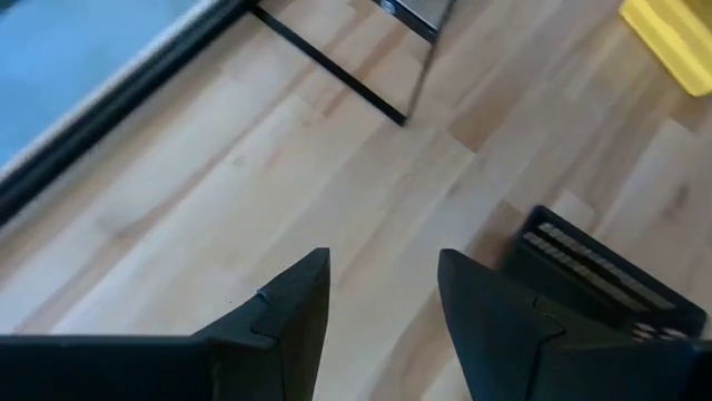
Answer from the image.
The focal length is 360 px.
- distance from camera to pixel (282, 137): 34 cm
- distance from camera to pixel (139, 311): 30 cm
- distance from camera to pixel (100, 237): 31 cm
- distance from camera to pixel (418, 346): 30 cm
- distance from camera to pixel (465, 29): 39 cm
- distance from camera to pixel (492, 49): 38 cm
